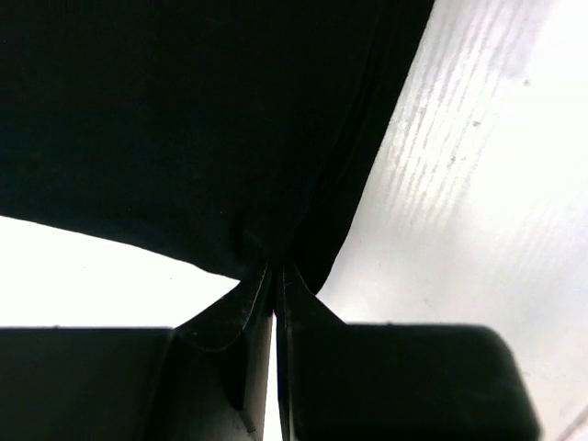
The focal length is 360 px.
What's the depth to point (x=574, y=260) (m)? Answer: 0.159 metres
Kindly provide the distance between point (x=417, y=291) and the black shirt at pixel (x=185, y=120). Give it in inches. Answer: 5.3 inches
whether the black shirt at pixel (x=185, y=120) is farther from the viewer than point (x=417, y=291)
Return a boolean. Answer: false
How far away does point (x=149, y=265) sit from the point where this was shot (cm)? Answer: 19.4 centimetres
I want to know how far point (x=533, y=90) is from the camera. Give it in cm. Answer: 13.1 centimetres
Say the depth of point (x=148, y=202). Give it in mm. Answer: 170 millimetres
